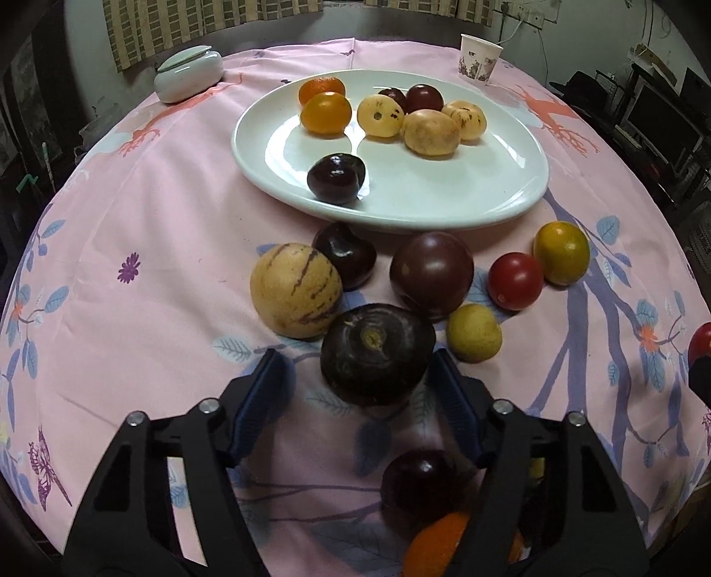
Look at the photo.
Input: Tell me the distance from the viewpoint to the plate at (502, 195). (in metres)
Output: about 0.168 metres
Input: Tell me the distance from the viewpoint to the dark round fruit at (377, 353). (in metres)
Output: about 0.101 metres
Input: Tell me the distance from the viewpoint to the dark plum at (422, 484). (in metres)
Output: about 0.076 metres
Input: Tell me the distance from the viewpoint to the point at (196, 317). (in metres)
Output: about 0.131 metres
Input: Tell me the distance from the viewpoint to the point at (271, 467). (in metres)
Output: about 0.094 metres
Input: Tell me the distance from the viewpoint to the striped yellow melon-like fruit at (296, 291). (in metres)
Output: about 0.102 metres
